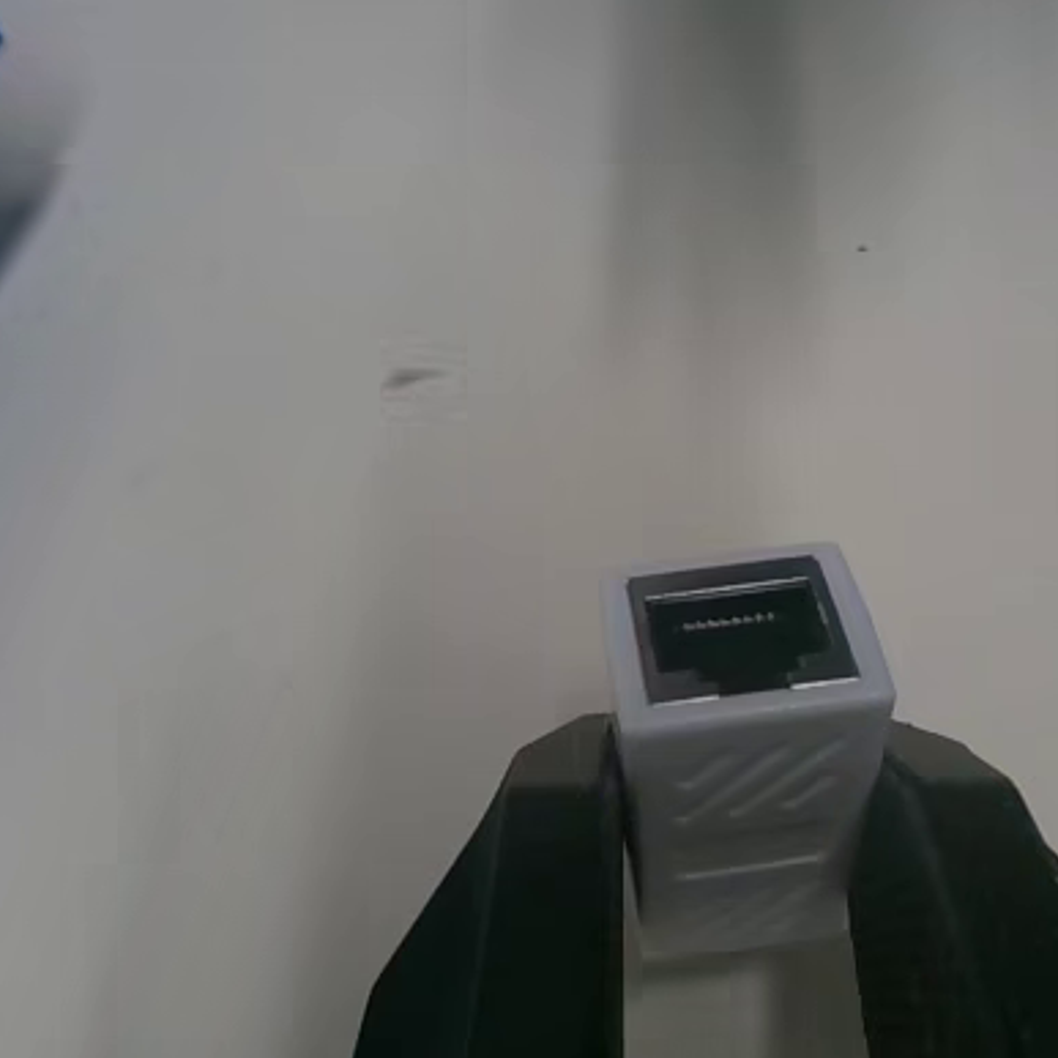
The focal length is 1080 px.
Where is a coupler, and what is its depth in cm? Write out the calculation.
Pixel: (750, 706)
Edge pixels: (622, 768), (885, 736)
Apparent span = sqrt((885 - 622)**2 + (768 - 736)**2) = 265 px
Real span ~ 2.0 cm
Distance = focal length * real span / apparent span = 1080 * 2.0 / 265 = 8.2 cm
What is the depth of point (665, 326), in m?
0.14
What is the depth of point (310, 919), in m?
0.10
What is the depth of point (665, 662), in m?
0.08
